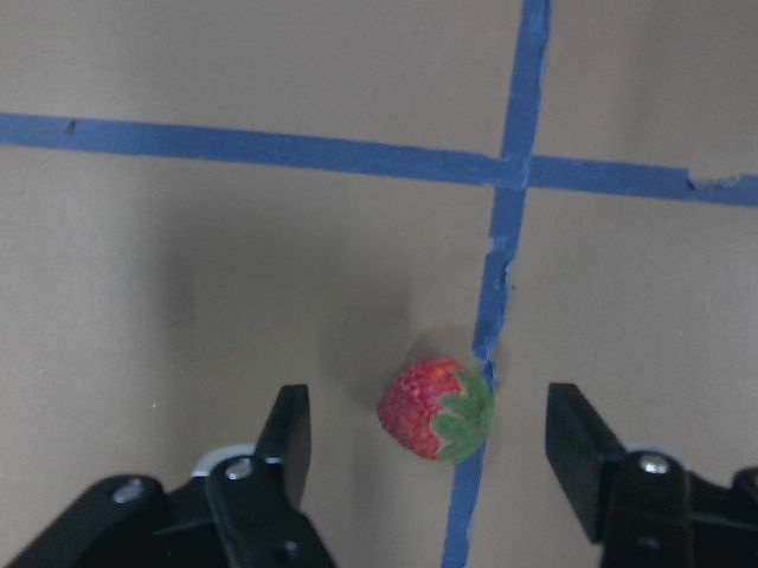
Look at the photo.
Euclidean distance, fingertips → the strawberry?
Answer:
Roughly 0.3 cm
